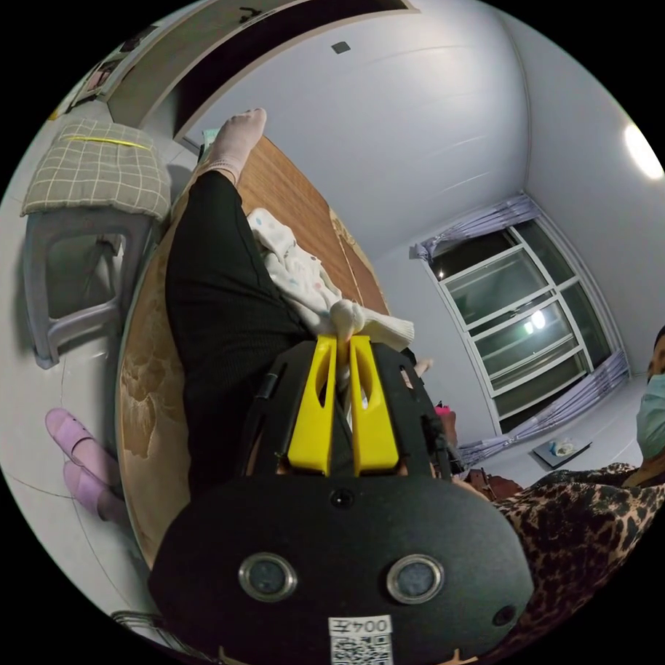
> Give an estimate of the distance between point (412,297) and point (496,323). I need it in centimeters. Round it. Number only.
126
> Measure point (478,259) to point (351,288), straight line. I need it in centimeters. Round it. Number only.
266
> Which is the far one, point (478,259) or point (502,348)?
point (478,259)
> Is point (477,340) at a shallower depth than point (207,331)?
no
> Along the viewing direction, how far away is point (412,297)? I need it in centimeters. Round it. Number only.
279
